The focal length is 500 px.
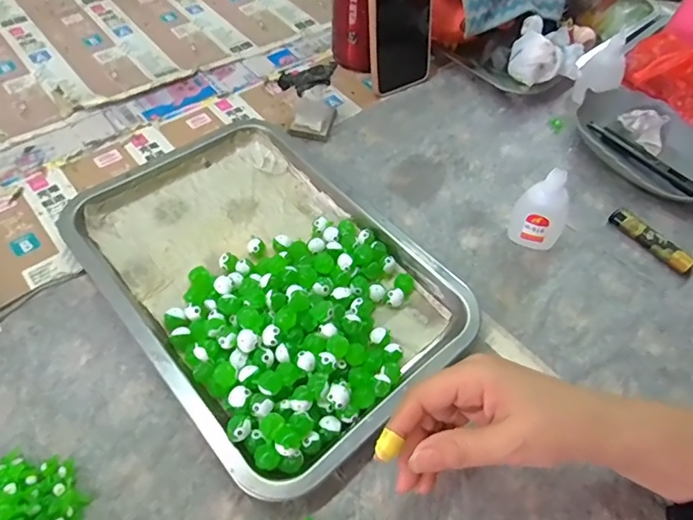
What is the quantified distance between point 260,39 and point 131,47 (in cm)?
14.9

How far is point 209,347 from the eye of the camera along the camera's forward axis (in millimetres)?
352

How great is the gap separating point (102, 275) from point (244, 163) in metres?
0.167

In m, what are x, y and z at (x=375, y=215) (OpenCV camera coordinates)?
(0.026, -0.039, 0.430)

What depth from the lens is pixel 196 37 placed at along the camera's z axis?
608 millimetres

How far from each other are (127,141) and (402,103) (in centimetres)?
29.1

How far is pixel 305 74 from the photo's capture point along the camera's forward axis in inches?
18.88

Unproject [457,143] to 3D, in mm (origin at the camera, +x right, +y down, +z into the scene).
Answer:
(116, -122, 517)

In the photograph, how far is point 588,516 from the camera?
312 millimetres

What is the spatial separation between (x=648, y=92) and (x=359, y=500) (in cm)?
52.2

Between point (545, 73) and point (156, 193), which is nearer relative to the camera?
point (156, 193)

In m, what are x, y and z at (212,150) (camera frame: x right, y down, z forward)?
(-0.127, -0.105, 0.482)

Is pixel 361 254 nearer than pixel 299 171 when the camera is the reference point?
Yes

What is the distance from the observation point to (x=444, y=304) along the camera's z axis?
397 mm

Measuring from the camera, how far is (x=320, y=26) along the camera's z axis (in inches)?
24.92

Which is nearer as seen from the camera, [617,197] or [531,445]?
[531,445]

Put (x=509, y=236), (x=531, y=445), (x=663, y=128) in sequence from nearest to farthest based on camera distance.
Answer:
(x=531, y=445)
(x=509, y=236)
(x=663, y=128)

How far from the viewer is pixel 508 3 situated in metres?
0.546

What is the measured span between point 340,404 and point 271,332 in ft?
0.223

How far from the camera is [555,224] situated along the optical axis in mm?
413

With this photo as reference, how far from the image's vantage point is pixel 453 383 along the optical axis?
0.273 meters

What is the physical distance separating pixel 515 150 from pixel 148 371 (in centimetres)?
40.2

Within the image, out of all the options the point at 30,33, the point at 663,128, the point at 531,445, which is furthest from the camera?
the point at 30,33
